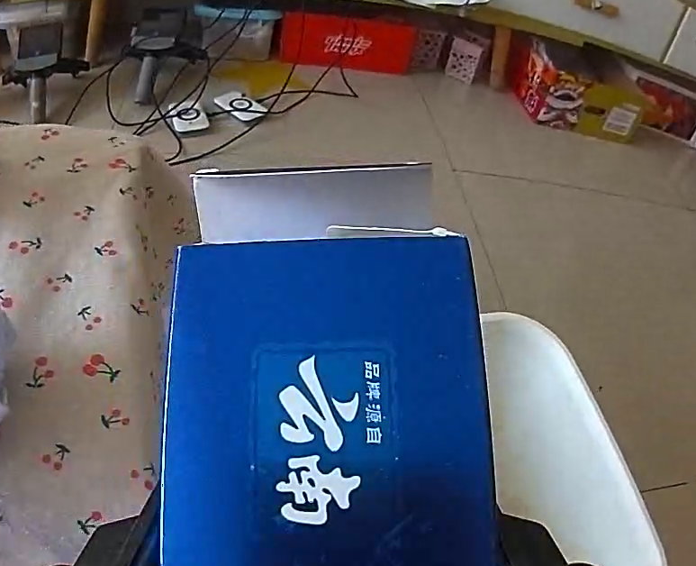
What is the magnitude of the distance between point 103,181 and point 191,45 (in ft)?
2.591

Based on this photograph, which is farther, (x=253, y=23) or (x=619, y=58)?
(x=619, y=58)

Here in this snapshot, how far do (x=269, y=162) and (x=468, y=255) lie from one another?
2.623 ft

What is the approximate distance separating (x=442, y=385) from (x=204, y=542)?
0.047 m

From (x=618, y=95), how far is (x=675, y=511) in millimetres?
903

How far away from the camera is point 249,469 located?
0.085m

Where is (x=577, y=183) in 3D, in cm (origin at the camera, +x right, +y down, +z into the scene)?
(44.6, -20.0, 100.7)

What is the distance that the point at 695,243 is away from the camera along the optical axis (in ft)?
3.185

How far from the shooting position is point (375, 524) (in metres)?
0.082

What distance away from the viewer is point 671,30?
1.039m

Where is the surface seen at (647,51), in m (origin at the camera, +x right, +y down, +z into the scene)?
(0.700, -0.554, 1.084)

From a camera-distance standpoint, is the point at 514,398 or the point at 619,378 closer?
the point at 514,398

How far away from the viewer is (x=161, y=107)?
916 millimetres

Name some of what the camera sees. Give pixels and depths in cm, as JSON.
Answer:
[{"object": "white plastic bin", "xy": [566, 435], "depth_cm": 33.8}, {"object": "dark blue cardboard box", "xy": [328, 462], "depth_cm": 8.6}, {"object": "cherry-print cloth", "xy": [80, 246], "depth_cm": 27.8}]

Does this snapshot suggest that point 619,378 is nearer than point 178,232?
No

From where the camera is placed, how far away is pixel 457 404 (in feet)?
0.300

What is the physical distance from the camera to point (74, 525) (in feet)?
0.593

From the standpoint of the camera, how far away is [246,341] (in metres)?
0.094
